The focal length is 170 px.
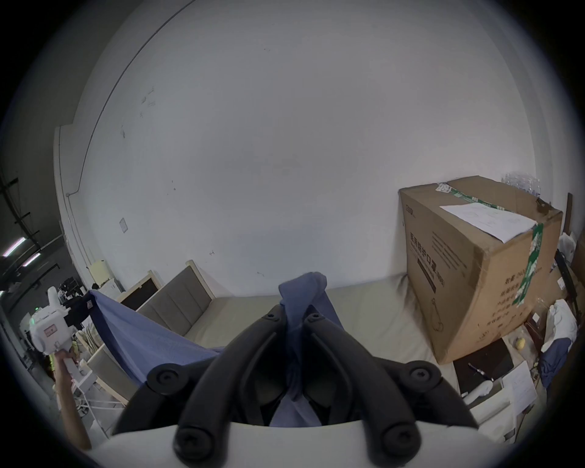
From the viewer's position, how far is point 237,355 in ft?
0.187

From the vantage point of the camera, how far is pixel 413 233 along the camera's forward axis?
672 millimetres

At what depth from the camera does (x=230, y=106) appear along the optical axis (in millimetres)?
758

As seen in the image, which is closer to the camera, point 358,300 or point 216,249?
point 358,300

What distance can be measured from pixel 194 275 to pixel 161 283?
860 millimetres

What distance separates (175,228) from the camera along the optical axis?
1.208 metres

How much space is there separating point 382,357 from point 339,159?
2.920 ft

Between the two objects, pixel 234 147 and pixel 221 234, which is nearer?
pixel 234 147

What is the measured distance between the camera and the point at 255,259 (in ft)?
3.643

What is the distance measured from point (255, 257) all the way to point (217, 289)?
0.565 metres

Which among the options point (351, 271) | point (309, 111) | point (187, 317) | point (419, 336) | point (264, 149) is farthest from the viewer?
point (187, 317)

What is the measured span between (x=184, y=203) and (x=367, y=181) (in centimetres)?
118.5

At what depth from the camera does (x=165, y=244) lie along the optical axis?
51.93 inches

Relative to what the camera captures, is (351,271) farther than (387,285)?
Yes

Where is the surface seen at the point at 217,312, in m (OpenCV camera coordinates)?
(-0.571, 0.594, 1.161)

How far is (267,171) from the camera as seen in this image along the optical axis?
2.855ft

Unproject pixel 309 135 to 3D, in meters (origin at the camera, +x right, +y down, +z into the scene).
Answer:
(0.083, -0.478, 0.749)

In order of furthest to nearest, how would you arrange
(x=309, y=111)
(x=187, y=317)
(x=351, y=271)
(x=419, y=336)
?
1. (x=187, y=317)
2. (x=351, y=271)
3. (x=309, y=111)
4. (x=419, y=336)

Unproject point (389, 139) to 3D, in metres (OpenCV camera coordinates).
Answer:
(0.462, -0.449, 0.658)

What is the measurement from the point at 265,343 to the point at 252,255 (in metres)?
1.066

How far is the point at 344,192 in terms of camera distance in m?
0.822

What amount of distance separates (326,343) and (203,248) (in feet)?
4.334

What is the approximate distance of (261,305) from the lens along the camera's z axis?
1094mm
